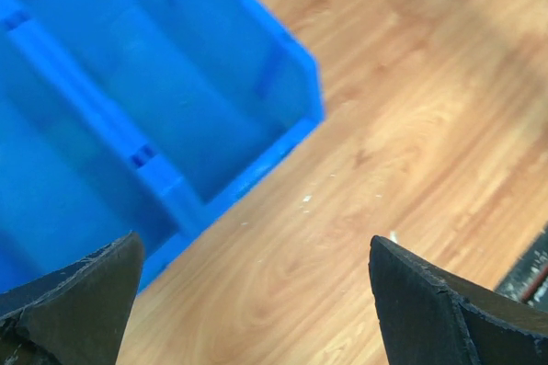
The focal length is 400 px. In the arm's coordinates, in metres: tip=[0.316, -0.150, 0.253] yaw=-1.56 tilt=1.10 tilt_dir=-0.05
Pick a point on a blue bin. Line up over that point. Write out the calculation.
Blue bin: pixel (85, 106)
Spot straight below the gripper: (224, 266)
Gap right in the picture ≈ -0.106 m
Gap up in the picture ≈ 0.105 m
Picture right, in the arm's axes = (cos(yaw), sin(yaw)) = (cos(-1.56), sin(-1.56)) = (0.011, -1.000)
Picture up, in the arm's axes = (-sin(yaw), cos(yaw)) = (1.000, 0.011)
Move = gap right · picture right + gap up · picture up = -0.106 · (0.011, -1.000) + 0.105 · (1.000, 0.011) = (0.104, 0.107) m
Target = tip + move = (0.316, -0.150) + (0.104, 0.107) = (0.420, -0.043) m
Distance to move = √(0.104² + 0.107²) = 0.149 m
Already lined up (within 0.02 m)? 0.149 ≥ 0.02, so no
